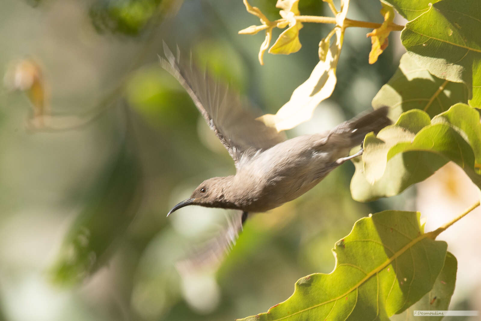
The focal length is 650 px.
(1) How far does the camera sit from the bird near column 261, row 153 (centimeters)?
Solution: Its depth is about 39.4 centimeters.
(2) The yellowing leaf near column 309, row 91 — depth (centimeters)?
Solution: Approximately 31.0 centimeters.
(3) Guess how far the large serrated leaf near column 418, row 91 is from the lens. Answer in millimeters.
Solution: 335 millimeters from the camera.
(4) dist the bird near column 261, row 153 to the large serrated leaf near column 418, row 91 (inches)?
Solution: 4.1 inches or so.
